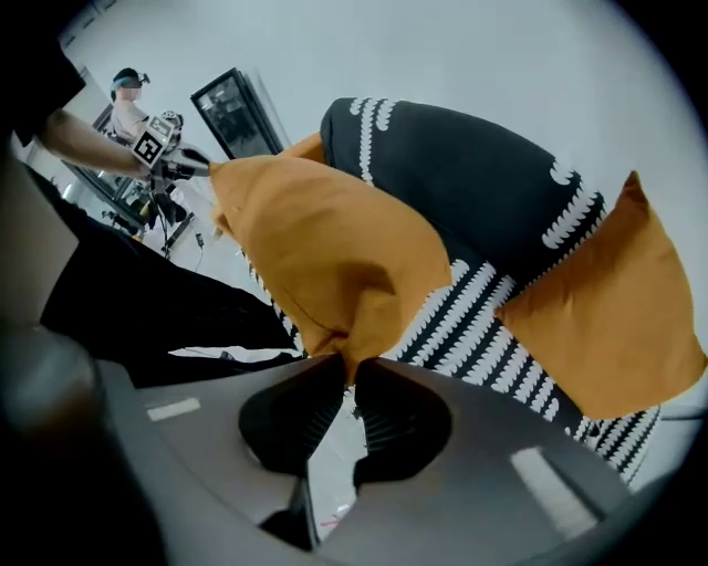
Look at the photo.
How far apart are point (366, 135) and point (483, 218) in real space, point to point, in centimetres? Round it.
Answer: Roughly 44 cm
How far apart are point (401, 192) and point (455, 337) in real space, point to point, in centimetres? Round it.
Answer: Roughly 46 cm
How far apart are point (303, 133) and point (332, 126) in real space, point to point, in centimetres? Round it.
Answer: Roughly 48 cm
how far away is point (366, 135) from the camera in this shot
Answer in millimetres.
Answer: Roughly 443 mm
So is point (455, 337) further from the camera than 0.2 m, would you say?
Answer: Yep
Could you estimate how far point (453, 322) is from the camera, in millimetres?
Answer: Roughly 360 mm
